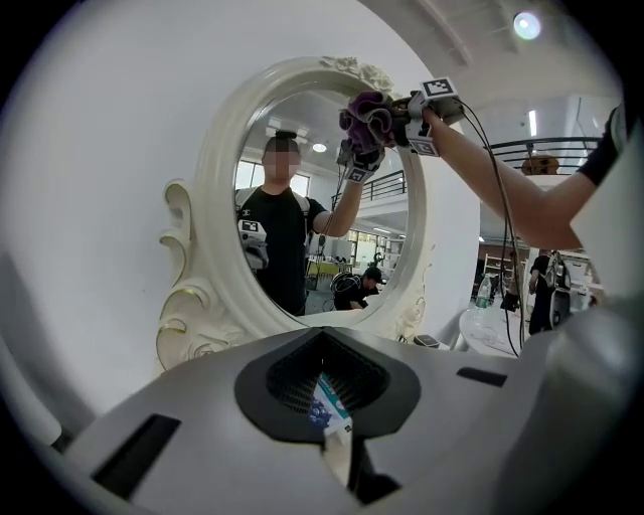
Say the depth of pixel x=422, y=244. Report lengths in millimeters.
About 376 mm
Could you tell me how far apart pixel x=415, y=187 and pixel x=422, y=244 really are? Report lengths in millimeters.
About 174 mm
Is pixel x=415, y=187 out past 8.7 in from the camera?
Yes
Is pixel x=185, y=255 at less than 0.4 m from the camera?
Yes
